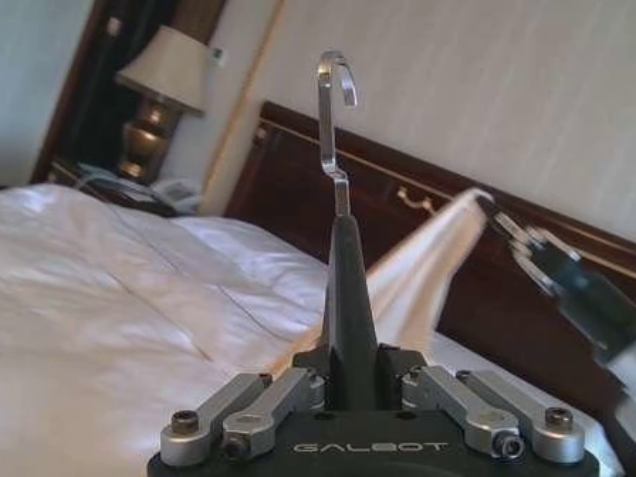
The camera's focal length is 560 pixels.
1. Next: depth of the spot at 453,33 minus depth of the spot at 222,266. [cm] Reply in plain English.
It's 47 cm deeper.
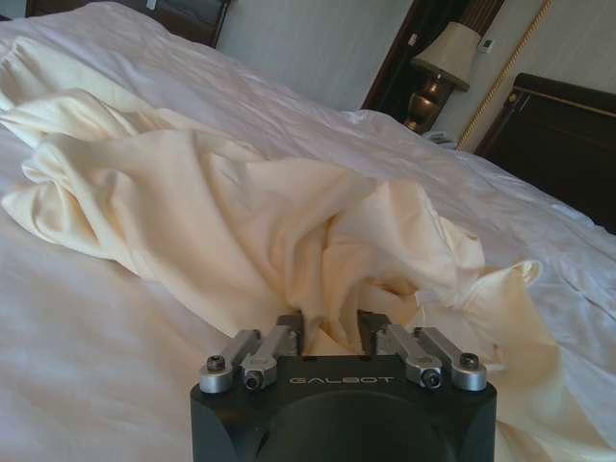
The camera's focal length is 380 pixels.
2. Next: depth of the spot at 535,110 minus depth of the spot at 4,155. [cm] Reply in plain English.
It's 183 cm deeper.
